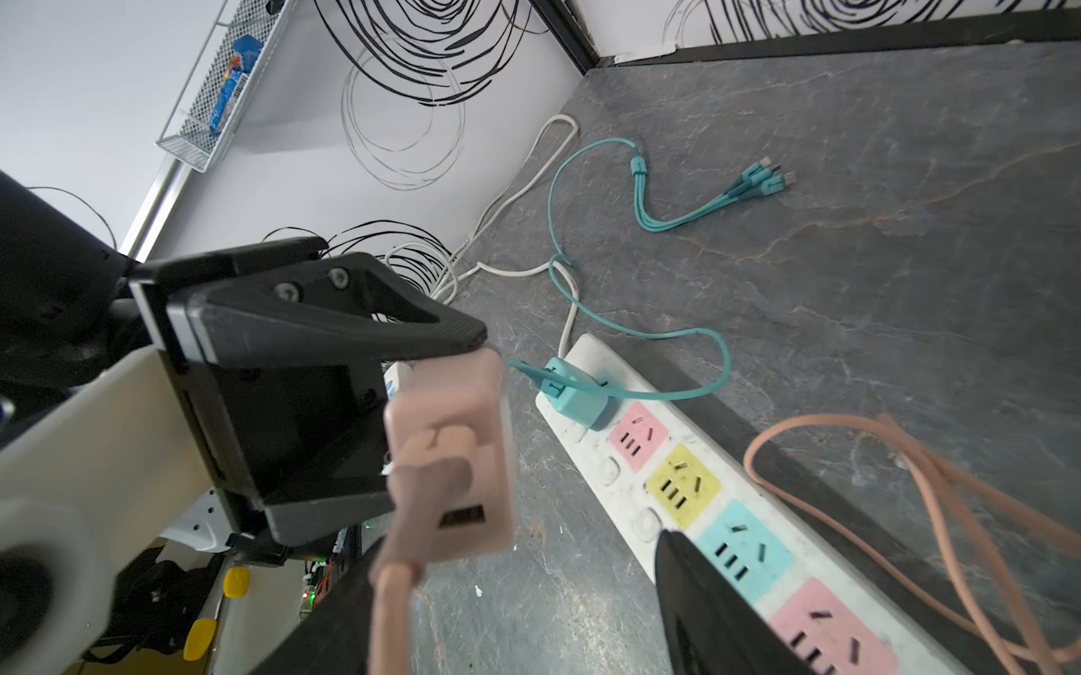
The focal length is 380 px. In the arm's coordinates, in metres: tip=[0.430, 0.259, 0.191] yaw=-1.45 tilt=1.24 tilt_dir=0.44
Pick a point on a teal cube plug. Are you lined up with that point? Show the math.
Teal cube plug: at (576, 397)
Spot straight below the gripper: (532, 551)
Gap right in the picture ≈ -0.056 m (measured parallel to the ground, though from here the point appears right of the landing spot)
Gap up in the picture ≈ 0.105 m
Picture right, in the arm's axes = (cos(yaw), sin(yaw)) = (cos(-1.45), sin(-1.45)) = (0.121, -0.993)
Picture up, in the arm's axes = (-sin(yaw), cos(yaw)) = (0.993, 0.121)
Move = gap right * picture right + gap up * picture up = -0.056 * (0.121, -0.993) + 0.105 * (0.993, 0.121) = (0.097, 0.068) m
Target = tip + move = (0.430, 0.259) + (0.097, 0.068) = (0.527, 0.327) m
Distance to move = sqrt(0.097^2 + 0.068^2) = 0.118 m
Lined up (within 0.02 m)? 0.118 >= 0.02, so no
